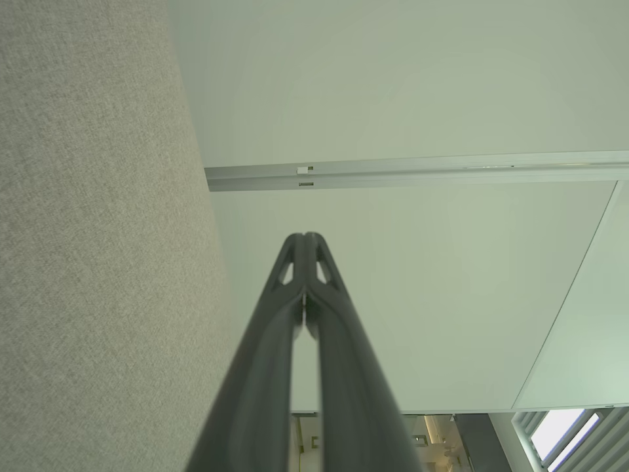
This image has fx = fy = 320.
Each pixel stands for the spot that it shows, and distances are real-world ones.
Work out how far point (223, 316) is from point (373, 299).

Around 51.8 cm

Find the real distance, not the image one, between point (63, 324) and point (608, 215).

Around 101.0 cm

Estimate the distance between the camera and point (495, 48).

Around 54.9 cm

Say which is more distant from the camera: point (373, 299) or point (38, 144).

Point (373, 299)

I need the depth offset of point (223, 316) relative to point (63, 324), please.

Around 27.8 cm

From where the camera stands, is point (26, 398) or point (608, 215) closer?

Point (26, 398)

